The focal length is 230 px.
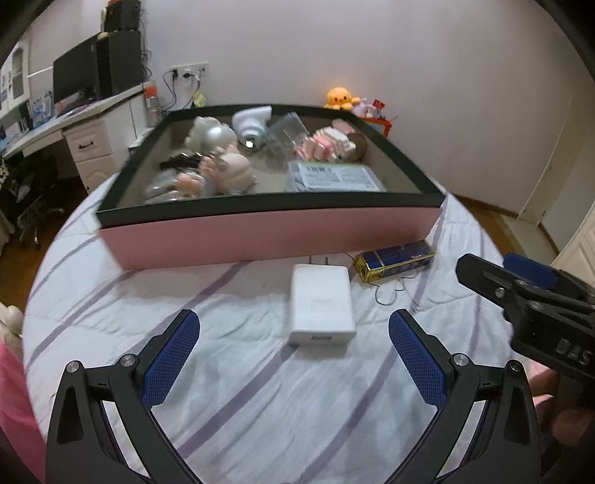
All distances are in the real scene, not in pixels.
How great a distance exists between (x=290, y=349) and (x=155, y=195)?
7.17 inches

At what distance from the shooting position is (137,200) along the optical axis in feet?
0.583

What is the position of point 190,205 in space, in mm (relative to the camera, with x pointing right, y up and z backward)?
(-61, 23, -127)

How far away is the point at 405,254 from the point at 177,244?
0.176 m

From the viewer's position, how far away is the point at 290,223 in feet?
0.496

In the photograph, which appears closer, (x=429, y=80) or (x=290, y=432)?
(x=290, y=432)

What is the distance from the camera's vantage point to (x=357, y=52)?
92.2cm

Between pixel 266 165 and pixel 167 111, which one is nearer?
pixel 266 165

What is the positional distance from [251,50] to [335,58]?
47.0cm

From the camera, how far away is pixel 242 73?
3.317 ft

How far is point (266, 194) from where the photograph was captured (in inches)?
5.26

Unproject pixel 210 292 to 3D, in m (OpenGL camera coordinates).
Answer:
(-0.056, -0.033, -0.148)

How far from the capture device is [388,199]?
0.155 meters

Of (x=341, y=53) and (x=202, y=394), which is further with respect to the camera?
(x=341, y=53)

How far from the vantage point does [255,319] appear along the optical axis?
0.140m

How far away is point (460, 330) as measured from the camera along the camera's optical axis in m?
0.141

